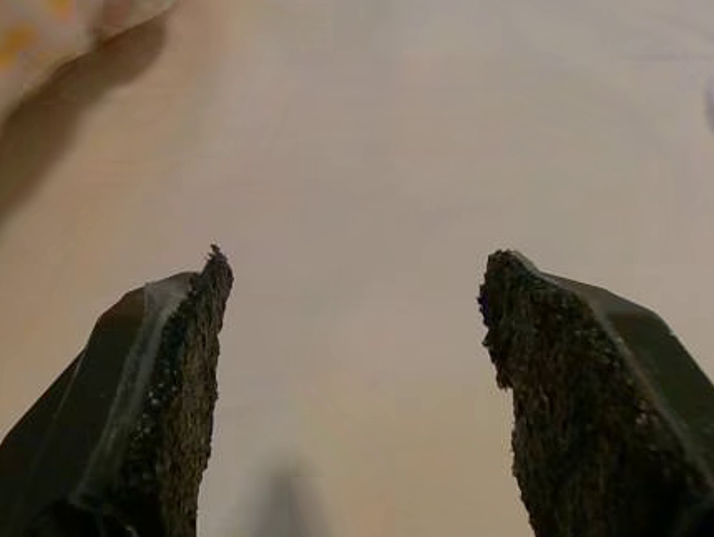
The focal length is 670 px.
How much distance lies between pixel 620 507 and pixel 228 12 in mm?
328

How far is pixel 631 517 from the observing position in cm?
7.0

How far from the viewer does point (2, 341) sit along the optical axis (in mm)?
196

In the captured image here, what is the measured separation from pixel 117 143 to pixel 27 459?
0.219 m

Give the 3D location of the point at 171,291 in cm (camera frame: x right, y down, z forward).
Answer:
(-2.4, 0.3, 8.7)

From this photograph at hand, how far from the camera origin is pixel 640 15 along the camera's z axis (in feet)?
1.317

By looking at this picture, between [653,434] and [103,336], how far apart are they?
0.058 metres

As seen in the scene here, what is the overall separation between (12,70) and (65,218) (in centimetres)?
5.5

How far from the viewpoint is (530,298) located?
9.6 centimetres

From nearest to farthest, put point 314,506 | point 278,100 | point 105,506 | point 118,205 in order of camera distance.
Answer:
point 105,506
point 314,506
point 118,205
point 278,100

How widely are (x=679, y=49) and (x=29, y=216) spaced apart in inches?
13.42

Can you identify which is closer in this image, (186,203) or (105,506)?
(105,506)

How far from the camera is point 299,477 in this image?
181 mm

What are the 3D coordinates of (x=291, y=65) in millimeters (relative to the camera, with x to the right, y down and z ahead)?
(-32, -97, 317)

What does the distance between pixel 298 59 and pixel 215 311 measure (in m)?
0.250

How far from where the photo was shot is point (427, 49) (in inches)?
13.60

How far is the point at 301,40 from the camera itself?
33.4cm

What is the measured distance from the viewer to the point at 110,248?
226 millimetres

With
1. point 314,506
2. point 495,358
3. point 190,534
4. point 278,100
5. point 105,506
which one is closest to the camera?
point 105,506

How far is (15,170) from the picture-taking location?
0.243 metres

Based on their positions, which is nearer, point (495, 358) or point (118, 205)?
point (495, 358)

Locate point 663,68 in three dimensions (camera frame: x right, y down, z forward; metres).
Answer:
(0.157, -0.103, 0.359)
